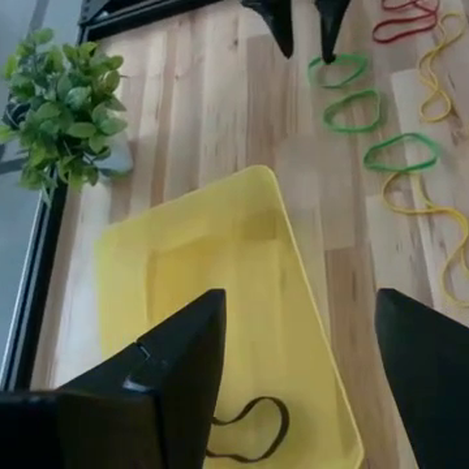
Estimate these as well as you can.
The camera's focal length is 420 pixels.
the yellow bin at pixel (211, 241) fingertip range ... 33.8 cm
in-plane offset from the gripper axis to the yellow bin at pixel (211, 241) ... left by 7.4 cm, down by 9.8 cm
